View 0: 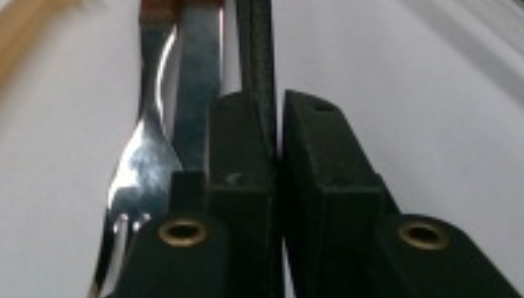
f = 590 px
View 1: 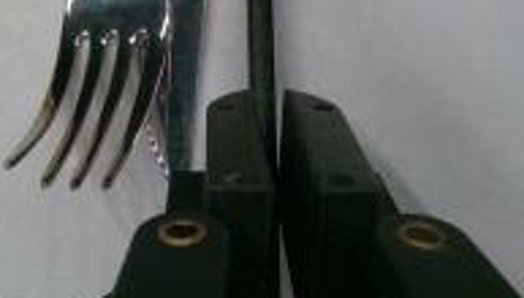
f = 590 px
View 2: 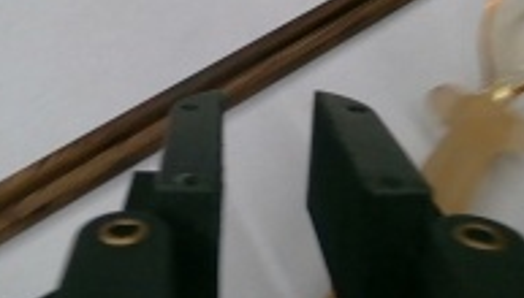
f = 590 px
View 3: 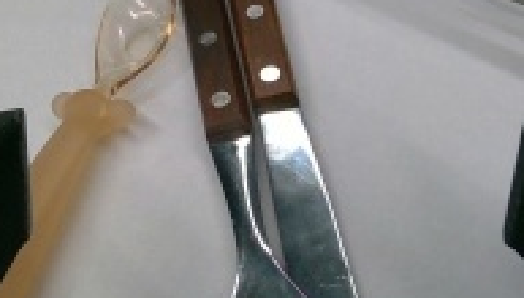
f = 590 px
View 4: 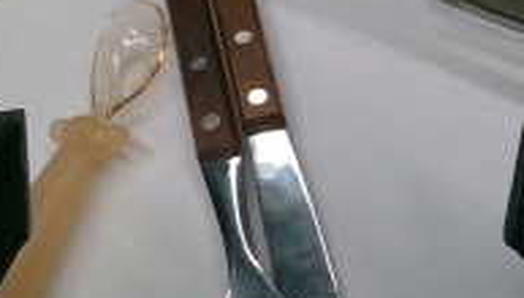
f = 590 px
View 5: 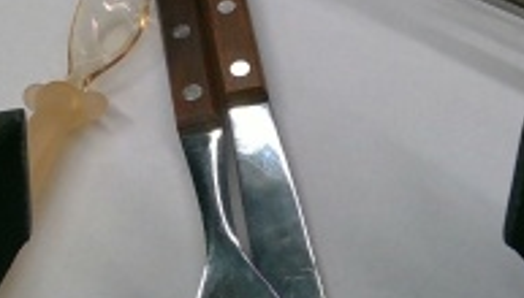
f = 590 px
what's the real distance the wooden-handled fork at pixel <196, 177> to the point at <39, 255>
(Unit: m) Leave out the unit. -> 0.045
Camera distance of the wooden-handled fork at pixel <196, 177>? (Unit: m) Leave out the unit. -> 0.158
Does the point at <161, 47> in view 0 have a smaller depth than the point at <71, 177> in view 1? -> No
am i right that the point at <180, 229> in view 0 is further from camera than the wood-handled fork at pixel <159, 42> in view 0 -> No
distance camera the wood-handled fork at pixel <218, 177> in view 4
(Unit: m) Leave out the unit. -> 0.169
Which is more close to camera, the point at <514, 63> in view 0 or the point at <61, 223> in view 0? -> point at <61, 223> in view 0
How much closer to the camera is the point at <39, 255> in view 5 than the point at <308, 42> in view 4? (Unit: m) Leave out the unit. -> 0.060
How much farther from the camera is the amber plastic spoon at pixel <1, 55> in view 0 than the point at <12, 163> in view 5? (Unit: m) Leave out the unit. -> 0.097
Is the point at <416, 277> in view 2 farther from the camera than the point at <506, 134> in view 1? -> No
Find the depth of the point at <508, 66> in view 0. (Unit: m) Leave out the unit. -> 0.193
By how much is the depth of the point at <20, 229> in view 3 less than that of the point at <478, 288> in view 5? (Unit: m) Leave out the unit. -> 0.052
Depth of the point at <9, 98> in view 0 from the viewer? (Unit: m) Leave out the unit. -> 0.184
